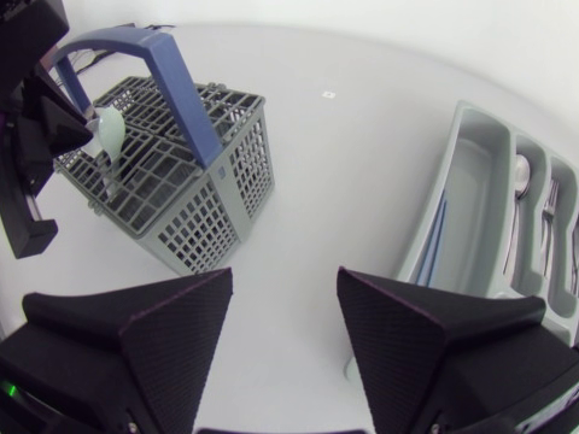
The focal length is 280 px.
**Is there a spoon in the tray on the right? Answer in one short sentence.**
Yes, there is a spoon in the tray.

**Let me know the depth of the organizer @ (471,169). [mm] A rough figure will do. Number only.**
300

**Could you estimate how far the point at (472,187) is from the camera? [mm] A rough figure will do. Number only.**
286

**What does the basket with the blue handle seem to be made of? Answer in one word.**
Plastic

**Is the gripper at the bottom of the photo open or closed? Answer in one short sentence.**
The gripper is open.

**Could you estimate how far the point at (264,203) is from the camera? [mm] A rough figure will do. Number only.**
291

